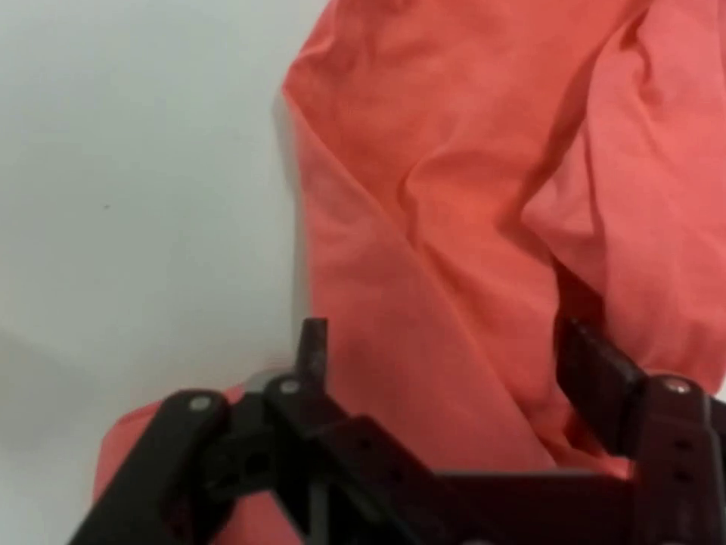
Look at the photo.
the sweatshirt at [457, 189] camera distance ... 7.3 in.
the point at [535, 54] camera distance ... 7.3 in.
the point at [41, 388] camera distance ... 8.2 in.
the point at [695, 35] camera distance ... 6.4 in.
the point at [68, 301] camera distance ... 8.0 in.
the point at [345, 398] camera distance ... 6.9 in.
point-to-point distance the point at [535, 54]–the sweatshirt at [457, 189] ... 2.0 in.
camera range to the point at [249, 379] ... 8.2 in.
